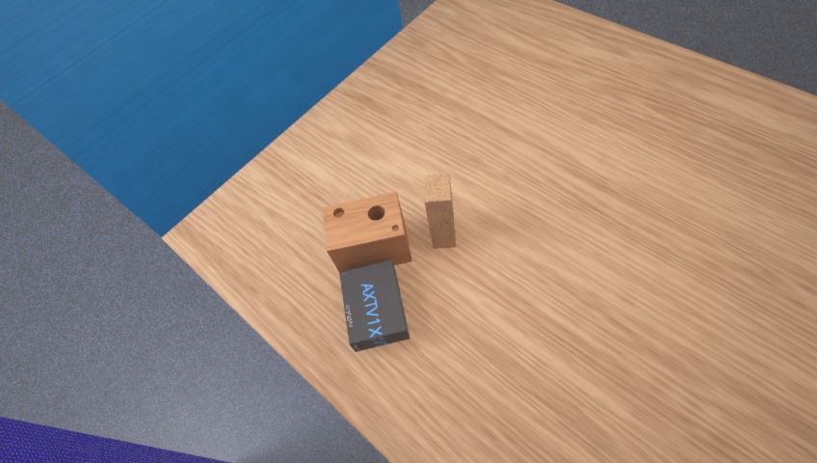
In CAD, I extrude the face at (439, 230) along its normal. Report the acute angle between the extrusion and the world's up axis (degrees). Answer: 90 deg
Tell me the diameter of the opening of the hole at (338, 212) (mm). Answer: 14 mm
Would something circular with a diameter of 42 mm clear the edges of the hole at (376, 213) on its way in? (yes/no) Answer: no
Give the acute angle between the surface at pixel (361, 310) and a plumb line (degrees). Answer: 90 deg
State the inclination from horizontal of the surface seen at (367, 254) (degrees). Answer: 90 deg
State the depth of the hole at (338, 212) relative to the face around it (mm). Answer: 10 mm
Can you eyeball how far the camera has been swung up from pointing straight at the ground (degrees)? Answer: 31 deg
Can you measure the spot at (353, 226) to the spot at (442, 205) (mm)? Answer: 118 mm
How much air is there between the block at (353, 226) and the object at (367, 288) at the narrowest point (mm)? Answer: 8 mm
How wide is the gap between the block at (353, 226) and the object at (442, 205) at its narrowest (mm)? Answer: 31 mm
